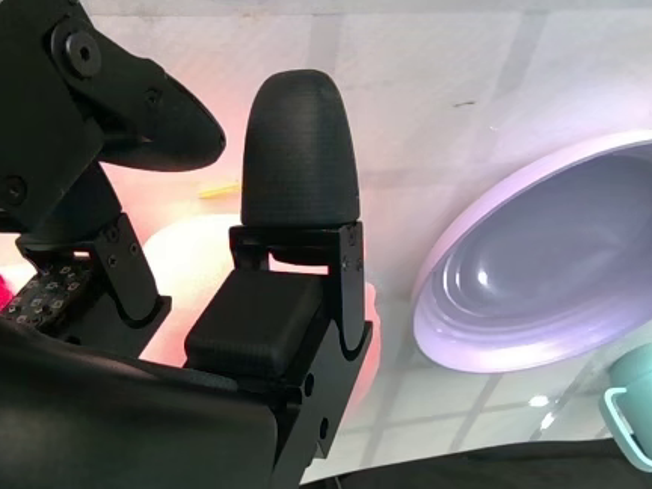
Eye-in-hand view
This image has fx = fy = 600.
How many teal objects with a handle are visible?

There is one teal object with a handle.

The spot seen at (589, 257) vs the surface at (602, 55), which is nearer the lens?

the surface at (602, 55)

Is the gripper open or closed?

The gripper is open.

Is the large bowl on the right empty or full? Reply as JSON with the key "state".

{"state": "empty"}

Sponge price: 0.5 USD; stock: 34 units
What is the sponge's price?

0.5 USD

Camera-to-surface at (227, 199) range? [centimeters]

28.0 centimetres

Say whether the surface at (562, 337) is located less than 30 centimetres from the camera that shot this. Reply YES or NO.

NO

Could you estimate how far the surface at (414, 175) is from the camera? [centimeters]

30.2 centimetres

